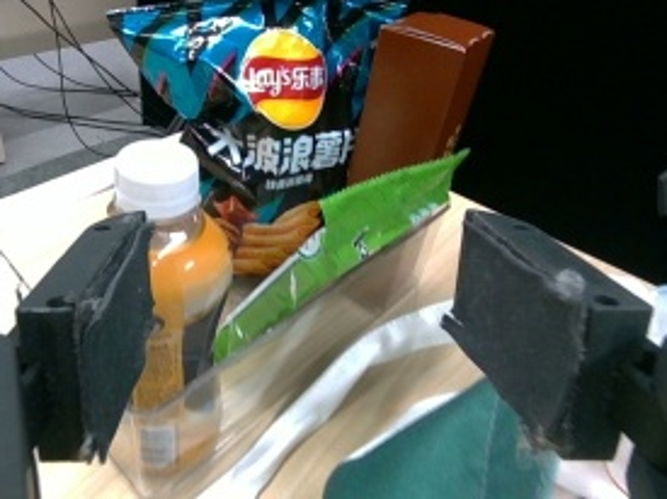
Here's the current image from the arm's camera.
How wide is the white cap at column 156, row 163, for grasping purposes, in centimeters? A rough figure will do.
3 cm
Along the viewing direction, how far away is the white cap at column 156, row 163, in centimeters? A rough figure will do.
19 cm
